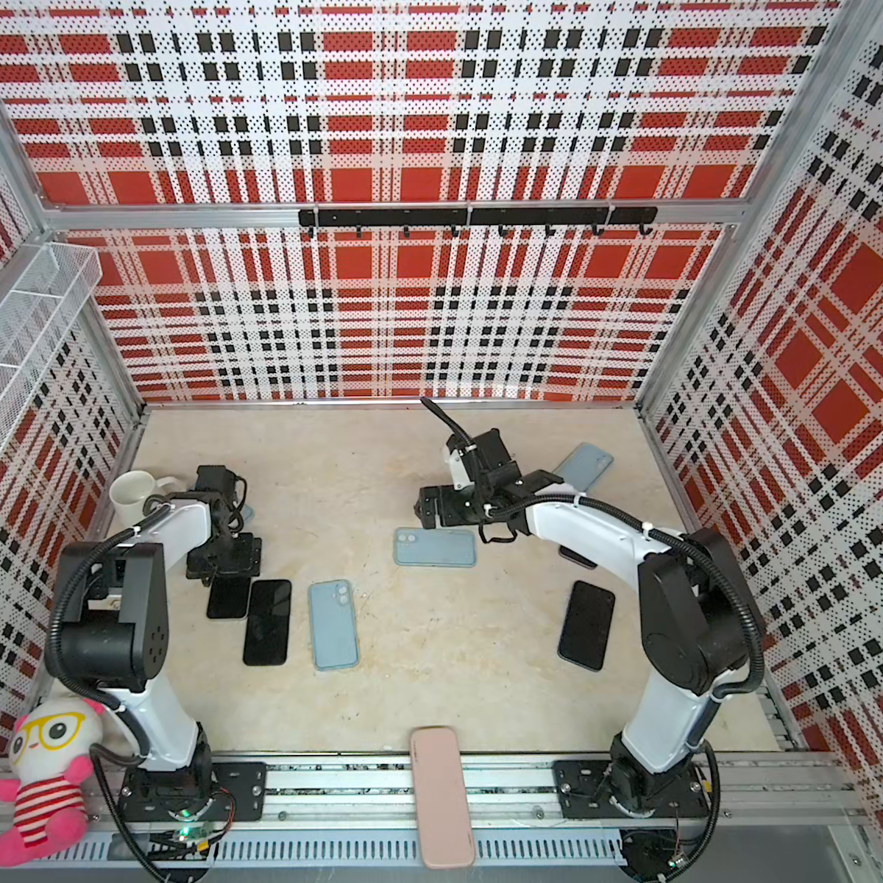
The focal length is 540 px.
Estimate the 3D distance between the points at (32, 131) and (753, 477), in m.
1.298
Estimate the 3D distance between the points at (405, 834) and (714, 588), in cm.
51.4
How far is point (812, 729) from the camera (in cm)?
82.0
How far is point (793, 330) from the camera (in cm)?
84.3
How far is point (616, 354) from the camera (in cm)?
118.1
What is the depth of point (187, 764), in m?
0.644
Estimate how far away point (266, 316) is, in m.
1.103
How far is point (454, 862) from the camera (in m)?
0.674
